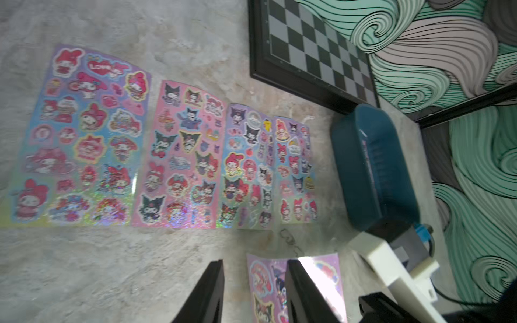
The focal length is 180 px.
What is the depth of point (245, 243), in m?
0.240
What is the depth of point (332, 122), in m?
0.410
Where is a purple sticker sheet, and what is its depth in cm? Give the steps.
Location: (78, 163)
Edge pixels: (63, 224), (91, 50)
Span in the image = √((91 - 63)² + (224 - 50)²) = 176 px
Real span ≈ 17.2 cm
Depth = focal length × real span / span in the image = 180 × 17.2 / 176 = 17.6 cm
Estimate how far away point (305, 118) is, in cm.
36.5
